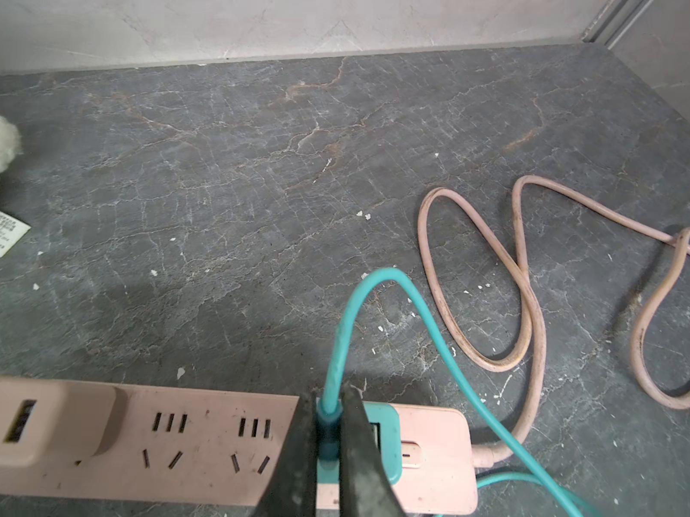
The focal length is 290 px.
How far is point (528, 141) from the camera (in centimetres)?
32.7

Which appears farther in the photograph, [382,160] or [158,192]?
[382,160]

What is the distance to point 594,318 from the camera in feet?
0.80

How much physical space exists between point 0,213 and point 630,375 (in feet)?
1.53

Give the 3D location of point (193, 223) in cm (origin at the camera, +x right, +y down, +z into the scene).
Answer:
(-11.8, -2.6, 21.7)

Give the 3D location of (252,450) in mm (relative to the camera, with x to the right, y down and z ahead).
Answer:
(-46, 88, 143)

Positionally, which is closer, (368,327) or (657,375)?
(368,327)

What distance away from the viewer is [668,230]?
30.2 cm

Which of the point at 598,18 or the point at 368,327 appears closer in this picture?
the point at 368,327

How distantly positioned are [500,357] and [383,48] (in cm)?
38.3

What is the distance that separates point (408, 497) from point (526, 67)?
18.76 inches

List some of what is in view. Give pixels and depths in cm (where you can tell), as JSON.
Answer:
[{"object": "teal plug cube", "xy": [385, 429], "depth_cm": 11.5}, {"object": "pink plug cube", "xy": [19, 420], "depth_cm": 9.9}, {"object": "pink power strip", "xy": [208, 447], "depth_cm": 14.0}, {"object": "teal cable", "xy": [363, 290]}, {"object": "pink cord", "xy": [520, 313]}]

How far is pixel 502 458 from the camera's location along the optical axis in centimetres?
18.7

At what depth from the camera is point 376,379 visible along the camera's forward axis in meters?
0.19

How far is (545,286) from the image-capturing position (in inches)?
9.77

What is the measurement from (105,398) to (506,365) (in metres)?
0.23

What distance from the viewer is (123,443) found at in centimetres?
13.5

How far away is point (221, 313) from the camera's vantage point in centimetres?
19.4
